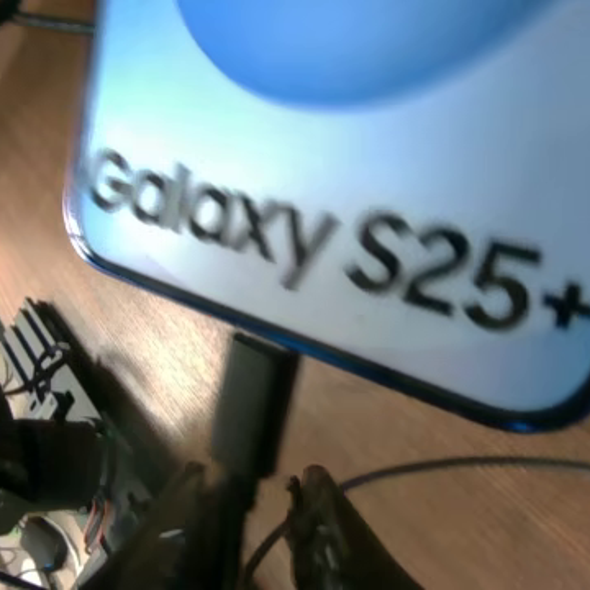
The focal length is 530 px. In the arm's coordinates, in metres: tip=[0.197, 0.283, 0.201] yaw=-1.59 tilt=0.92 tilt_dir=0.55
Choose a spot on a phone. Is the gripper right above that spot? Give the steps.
Phone: pixel (385, 174)
Spot straight below the gripper: (510, 472)
Gap right in the picture ~ 0.041 m (measured parallel to the ground, though from here the point appears left of the landing spot)
Gap up in the picture ~ 0.034 m
Picture right, in the arm's axes = (cos(yaw), sin(yaw)) = (cos(-1.59), sin(-1.59)) = (-0.019, -1.000)
Picture up, in the arm's axes = (-sin(yaw), cos(yaw)) = (1.000, -0.019)
Move = gap right * picture right + gap up * picture up = 0.041 * (-0.019, -1.000) + 0.034 * (1.000, -0.019) = (0.033, -0.042) m
Goal = tip + move = (0.197, 0.283) + (0.033, -0.042) = (0.230, 0.241) m
Length of the move = sqrt(0.033**2 + (-0.042)**2) = 0.053 m
Lined up (within 0.02 m)? 0.053 >= 0.02, so no
